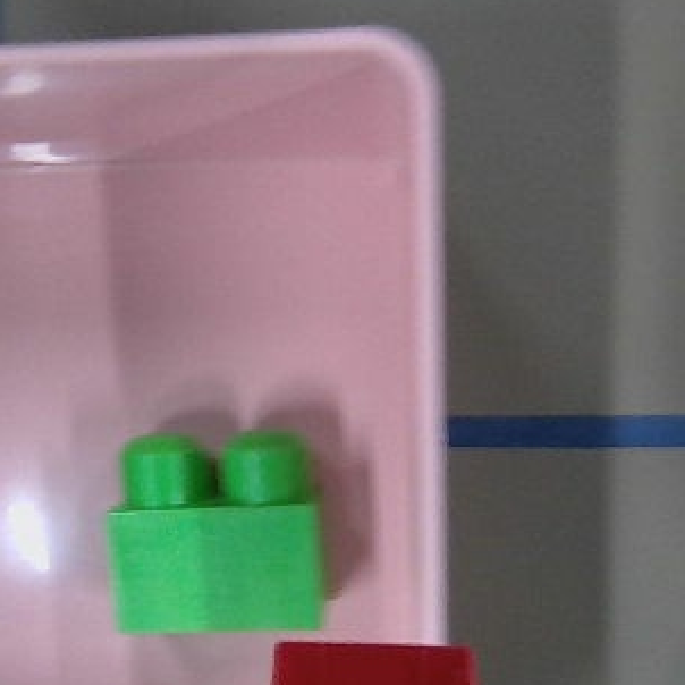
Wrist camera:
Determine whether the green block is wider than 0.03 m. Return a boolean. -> True
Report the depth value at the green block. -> 0.298 m.
